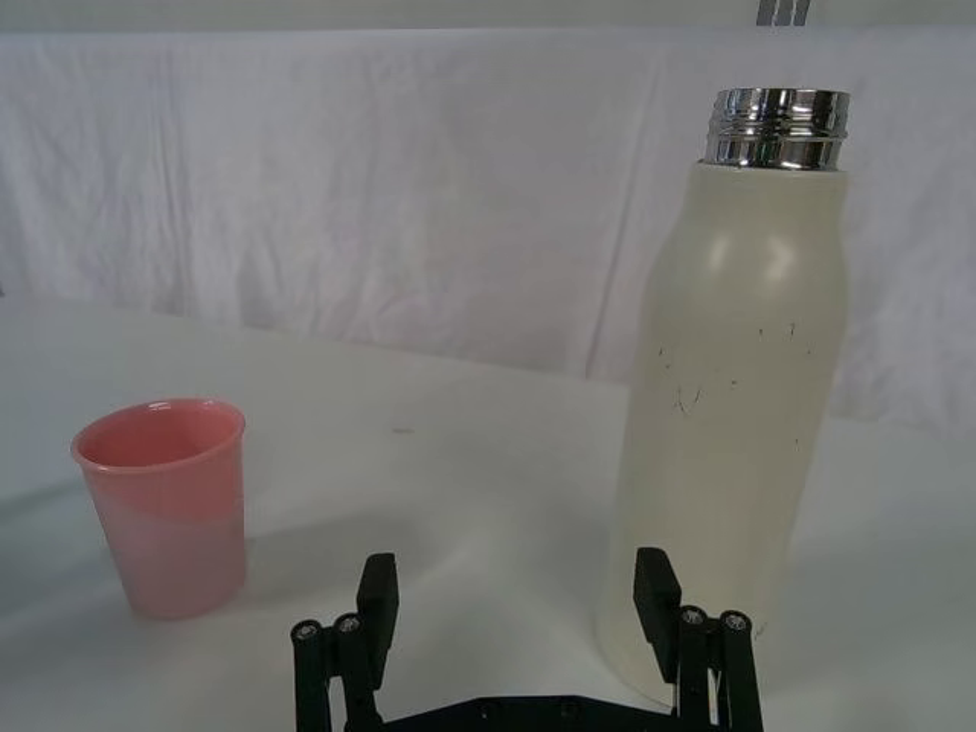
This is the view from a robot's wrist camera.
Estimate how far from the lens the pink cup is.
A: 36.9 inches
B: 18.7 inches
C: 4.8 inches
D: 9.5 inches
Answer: D
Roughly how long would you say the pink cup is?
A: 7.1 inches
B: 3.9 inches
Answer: B
